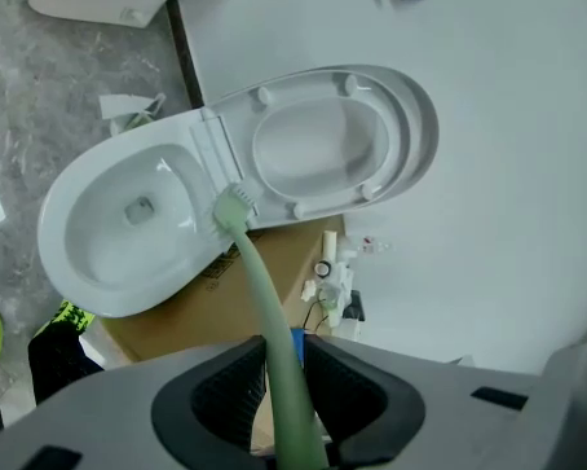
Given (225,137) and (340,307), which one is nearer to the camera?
(225,137)

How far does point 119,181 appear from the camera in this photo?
1.437 feet

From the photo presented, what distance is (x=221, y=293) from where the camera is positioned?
451 mm

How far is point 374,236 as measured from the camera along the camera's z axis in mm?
791

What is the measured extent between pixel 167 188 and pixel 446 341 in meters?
1.551

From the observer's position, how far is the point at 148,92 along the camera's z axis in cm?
68.4

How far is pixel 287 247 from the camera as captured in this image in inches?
22.88

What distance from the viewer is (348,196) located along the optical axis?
1.758 feet

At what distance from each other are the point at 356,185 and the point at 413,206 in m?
0.335

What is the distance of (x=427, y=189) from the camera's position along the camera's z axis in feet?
2.085

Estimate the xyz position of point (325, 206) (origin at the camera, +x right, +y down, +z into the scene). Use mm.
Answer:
(93, -84, 570)

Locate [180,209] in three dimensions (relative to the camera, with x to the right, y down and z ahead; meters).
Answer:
(-0.383, -0.089, 0.604)

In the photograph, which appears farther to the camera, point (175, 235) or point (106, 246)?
point (175, 235)

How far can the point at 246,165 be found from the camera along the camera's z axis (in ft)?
1.805

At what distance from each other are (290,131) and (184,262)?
1.482 feet

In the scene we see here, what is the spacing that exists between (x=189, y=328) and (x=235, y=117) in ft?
1.782

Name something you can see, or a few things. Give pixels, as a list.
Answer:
- toilet brush (272, 326)
- toilet bowl (101, 262)

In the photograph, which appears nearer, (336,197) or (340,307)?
(336,197)
